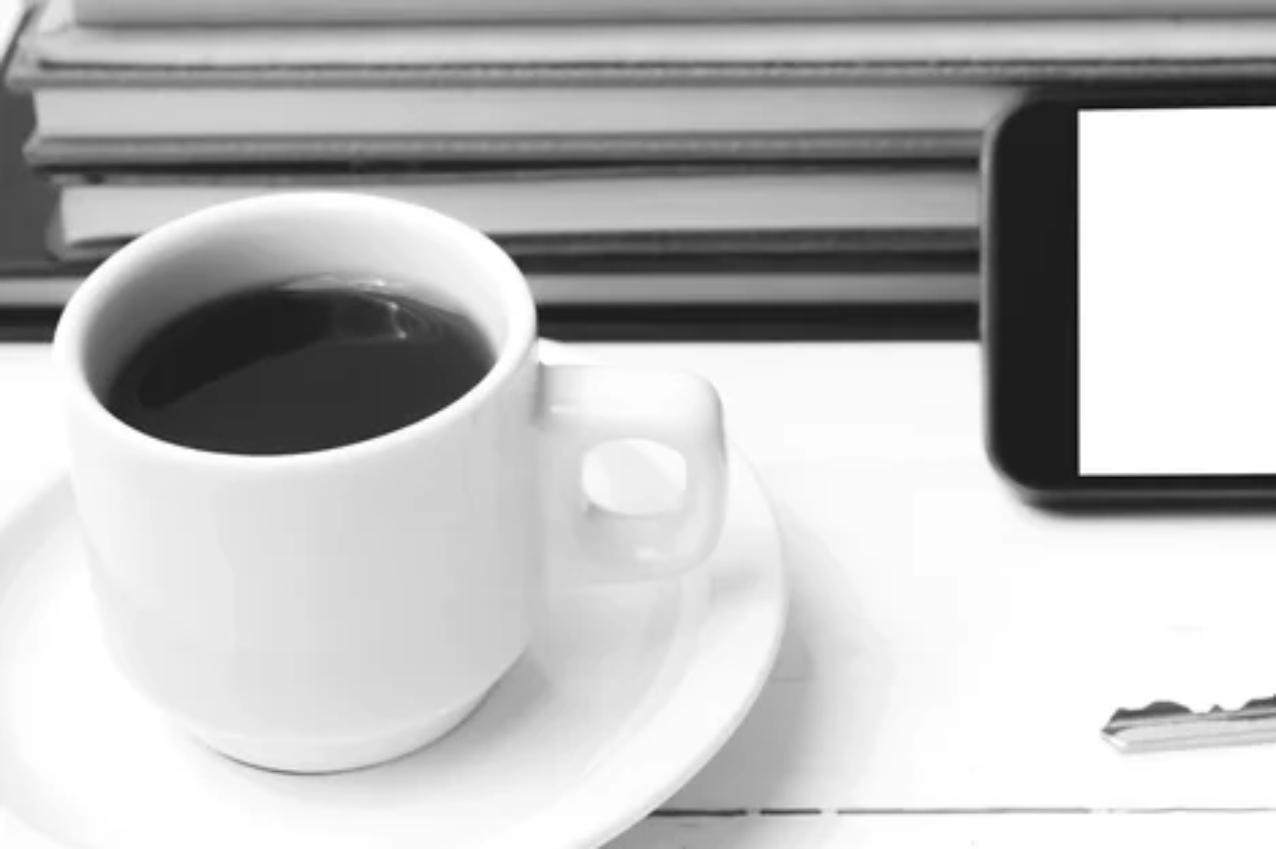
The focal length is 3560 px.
How far does the book seen at (599, 96) lie from the point of view of this shot? (Unit: cm)
52.2cm.
Is the white ceramic cup seen at (365, 521) out past 18cm from the camera?
Yes.
Quick one: depth of the point at (477, 9)? (Unit: cm)
51.4cm.
Tell me how far into the scene the cup handle sits, measured from the camera. (Unit: cm)
44.2cm.
Say the depth of the black coffee. (Unit: cm)
44.9cm.
Estimate the camera's range to the point at (972, 689). (Unit: cm)
48.5cm.
how far between the cup handle seen at (640, 417) and the white ceramic cup seen at (365, 521)
(Unit: cm)
3.9cm.
